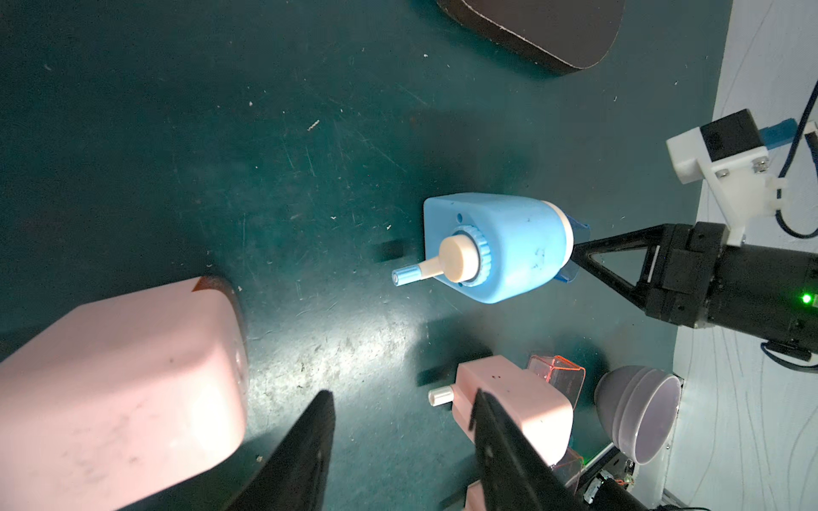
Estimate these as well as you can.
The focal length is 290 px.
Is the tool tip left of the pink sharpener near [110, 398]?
no
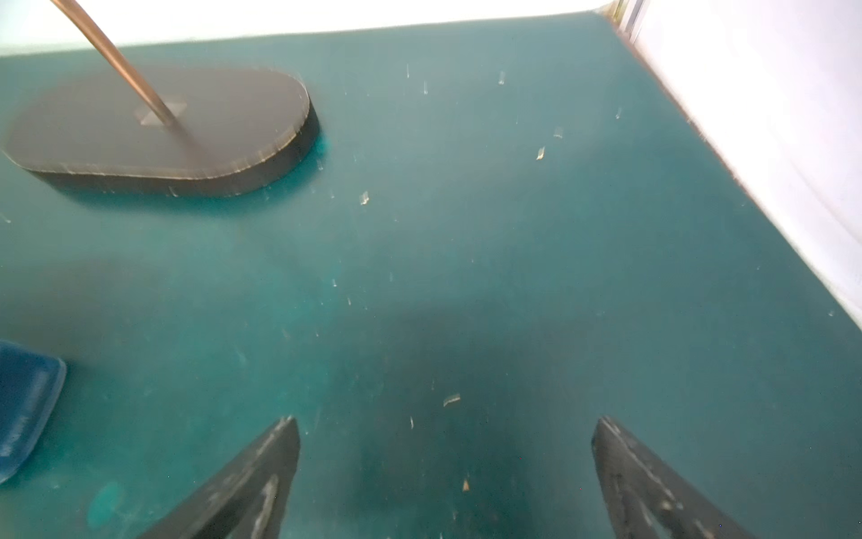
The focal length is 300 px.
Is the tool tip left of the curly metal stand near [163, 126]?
no
